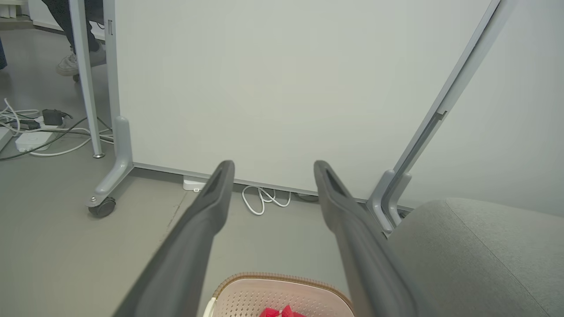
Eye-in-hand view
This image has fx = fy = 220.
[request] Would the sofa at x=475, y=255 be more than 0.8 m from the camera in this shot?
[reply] no
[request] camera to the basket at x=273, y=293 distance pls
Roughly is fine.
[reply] 0.45 m
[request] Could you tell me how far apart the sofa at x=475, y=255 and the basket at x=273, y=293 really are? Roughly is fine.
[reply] 0.42 m
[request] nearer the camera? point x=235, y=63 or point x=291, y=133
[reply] point x=235, y=63
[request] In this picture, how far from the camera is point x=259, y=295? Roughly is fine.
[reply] 0.45 m
